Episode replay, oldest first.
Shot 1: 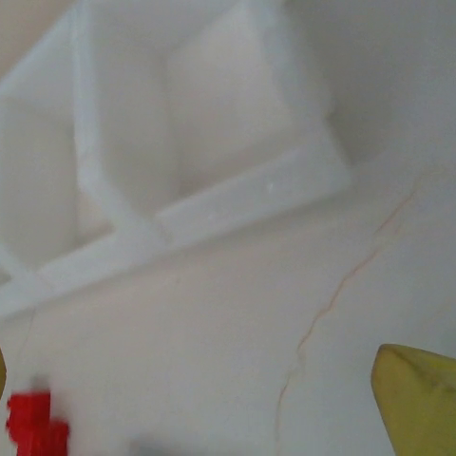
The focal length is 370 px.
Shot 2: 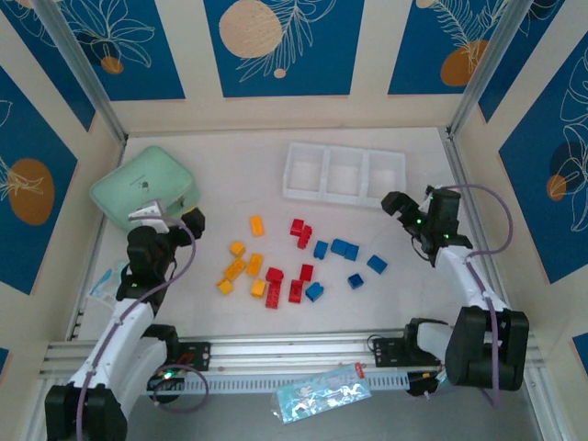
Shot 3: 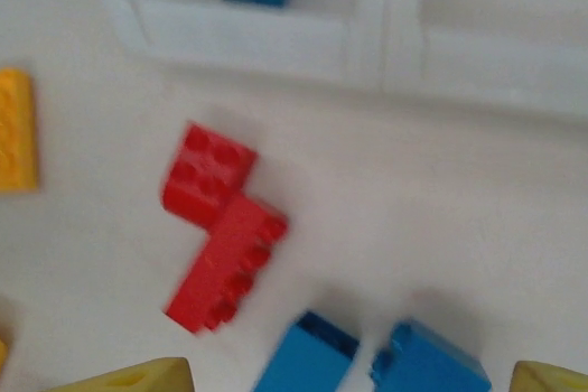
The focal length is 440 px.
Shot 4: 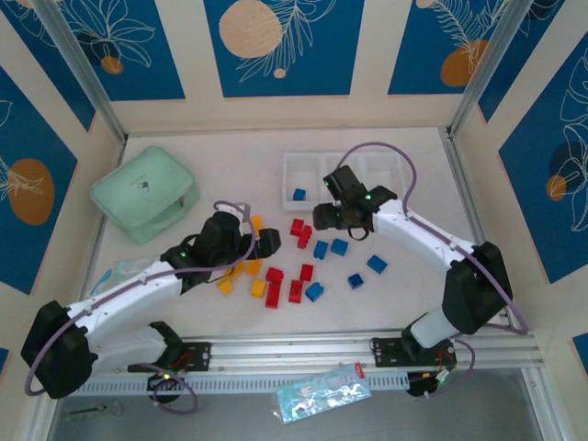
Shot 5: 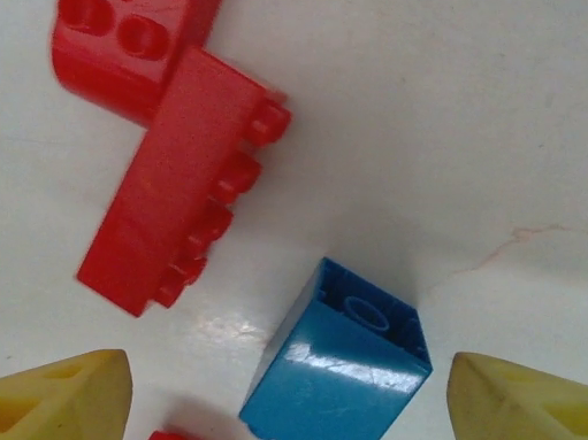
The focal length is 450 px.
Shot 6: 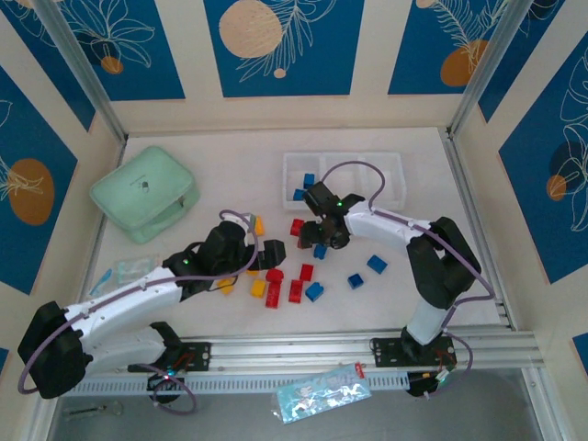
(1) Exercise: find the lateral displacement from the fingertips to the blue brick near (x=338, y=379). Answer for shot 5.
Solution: right: 1.1 cm
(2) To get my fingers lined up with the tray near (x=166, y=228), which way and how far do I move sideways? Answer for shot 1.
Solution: left: 1.2 cm
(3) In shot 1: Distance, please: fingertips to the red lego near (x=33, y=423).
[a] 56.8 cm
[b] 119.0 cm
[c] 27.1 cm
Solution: [c]
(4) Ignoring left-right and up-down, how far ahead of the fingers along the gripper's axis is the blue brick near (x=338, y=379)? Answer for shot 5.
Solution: 0.6 cm
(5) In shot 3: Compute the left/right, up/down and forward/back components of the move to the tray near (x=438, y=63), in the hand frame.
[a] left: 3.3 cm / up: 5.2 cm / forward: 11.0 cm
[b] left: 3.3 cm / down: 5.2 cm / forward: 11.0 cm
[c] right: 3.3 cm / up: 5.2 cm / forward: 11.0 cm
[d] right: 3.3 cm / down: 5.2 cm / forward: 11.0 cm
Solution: [c]
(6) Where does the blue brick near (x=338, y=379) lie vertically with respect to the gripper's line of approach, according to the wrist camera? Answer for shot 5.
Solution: down: 0.8 cm
